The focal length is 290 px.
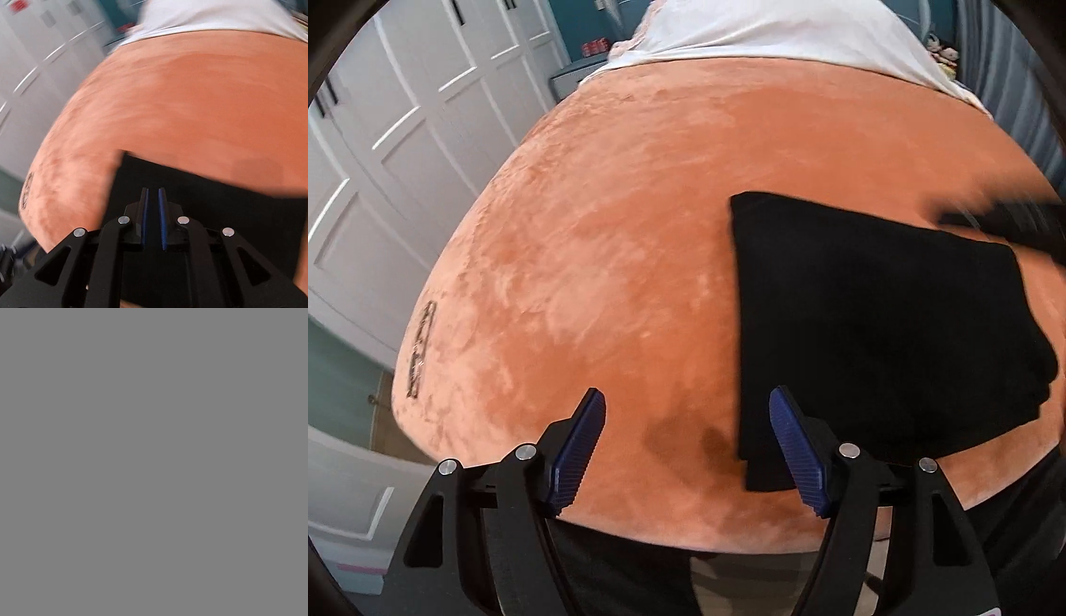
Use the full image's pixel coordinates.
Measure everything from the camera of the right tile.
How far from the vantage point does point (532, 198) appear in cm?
37.1

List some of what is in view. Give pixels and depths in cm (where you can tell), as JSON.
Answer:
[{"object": "white sheet", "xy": [782, 34]}, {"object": "orange plush blanket", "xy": [638, 213], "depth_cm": 31.1}, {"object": "black pants", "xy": [867, 323], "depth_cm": 19.0}]

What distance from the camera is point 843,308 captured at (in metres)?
0.200

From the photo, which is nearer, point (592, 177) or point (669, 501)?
point (669, 501)

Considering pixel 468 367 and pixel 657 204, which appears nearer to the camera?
pixel 468 367

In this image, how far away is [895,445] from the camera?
0.499ft

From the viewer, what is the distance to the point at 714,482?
0.176 meters

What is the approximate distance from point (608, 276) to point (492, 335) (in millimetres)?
141

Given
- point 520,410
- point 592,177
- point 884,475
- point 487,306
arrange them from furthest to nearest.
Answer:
point 592,177 > point 487,306 > point 520,410 > point 884,475

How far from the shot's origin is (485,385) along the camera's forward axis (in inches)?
8.97

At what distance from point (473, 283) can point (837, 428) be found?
41.6cm

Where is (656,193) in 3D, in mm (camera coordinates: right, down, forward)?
(-39, -149, 326)

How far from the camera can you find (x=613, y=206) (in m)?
0.326

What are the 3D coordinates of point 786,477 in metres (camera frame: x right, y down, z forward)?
(0.064, 0.105, 0.165)

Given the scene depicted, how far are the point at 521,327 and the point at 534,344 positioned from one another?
0.030 metres

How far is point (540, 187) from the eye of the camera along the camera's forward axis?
384 millimetres

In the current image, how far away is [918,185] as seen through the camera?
288mm

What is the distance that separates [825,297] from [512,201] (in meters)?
0.460
